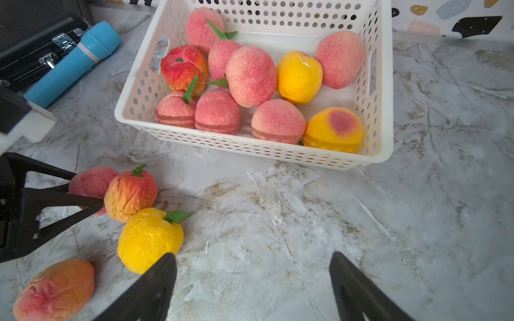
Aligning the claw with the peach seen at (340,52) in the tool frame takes 11.6 cm to the right and 10.0 cm up.
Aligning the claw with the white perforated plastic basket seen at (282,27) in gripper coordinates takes 5.1 cm to the right and 14.3 cm up.
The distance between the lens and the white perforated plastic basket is 33.2 cm.
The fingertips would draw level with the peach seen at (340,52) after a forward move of 21.8 cm.
